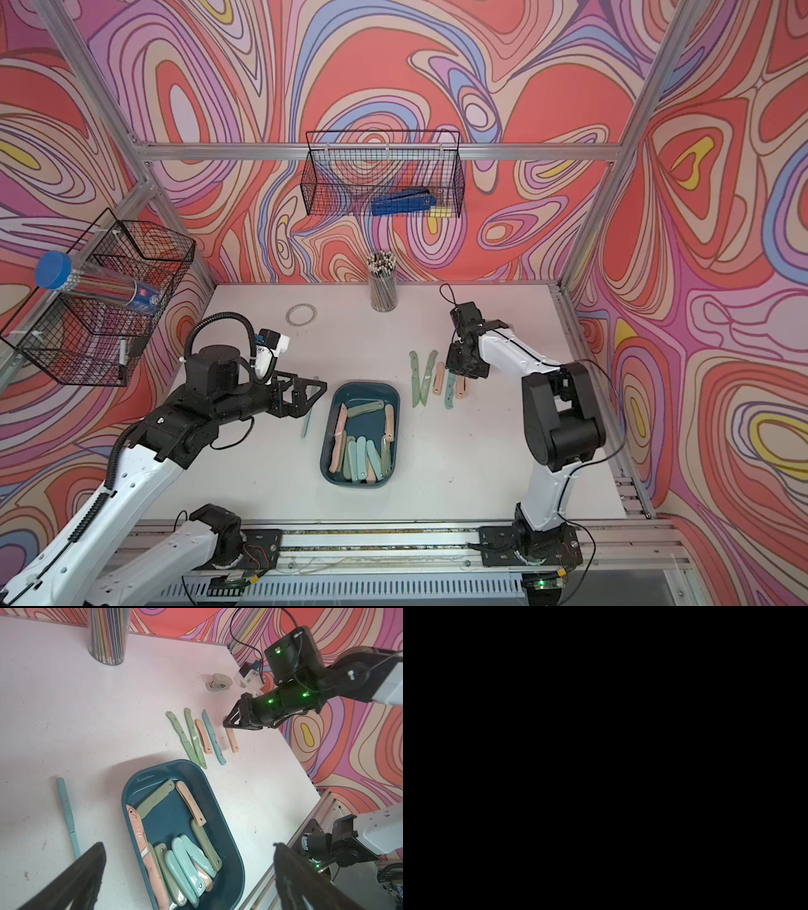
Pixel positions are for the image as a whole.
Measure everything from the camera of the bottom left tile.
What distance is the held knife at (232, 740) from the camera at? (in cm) 50.1 centimeters
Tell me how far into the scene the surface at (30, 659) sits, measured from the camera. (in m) 0.302 meters
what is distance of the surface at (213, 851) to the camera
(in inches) 13.0 inches
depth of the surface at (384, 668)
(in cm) 25.6 centimeters
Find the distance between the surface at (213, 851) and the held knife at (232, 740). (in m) 0.284 meters
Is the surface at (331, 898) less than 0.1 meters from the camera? yes
